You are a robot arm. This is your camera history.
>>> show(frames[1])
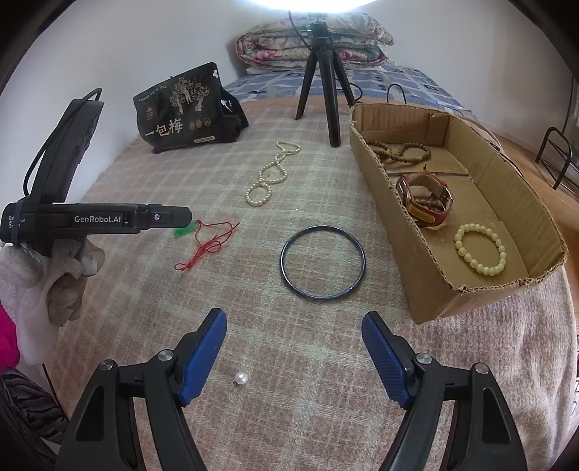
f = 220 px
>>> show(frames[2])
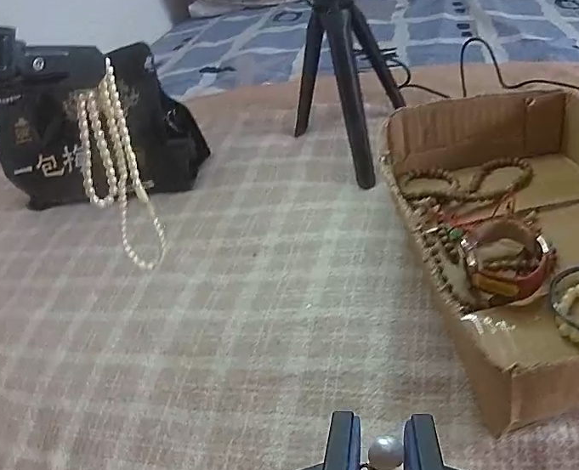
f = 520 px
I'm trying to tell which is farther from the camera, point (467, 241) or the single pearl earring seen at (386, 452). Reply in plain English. Point (467, 241) is the farther one.
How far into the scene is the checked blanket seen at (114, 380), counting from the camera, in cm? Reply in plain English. 32.6 centimetres or so.
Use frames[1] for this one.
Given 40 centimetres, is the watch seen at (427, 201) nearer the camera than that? Yes
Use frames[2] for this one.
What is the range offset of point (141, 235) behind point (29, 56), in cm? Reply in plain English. 28.5 centimetres more distance.
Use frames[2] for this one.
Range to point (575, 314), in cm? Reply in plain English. Roughly 26.8 centimetres.
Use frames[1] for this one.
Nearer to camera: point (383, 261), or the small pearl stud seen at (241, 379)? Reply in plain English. The small pearl stud seen at (241, 379) is nearer.
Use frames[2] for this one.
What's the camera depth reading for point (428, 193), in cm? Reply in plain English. 36.7 centimetres from the camera.
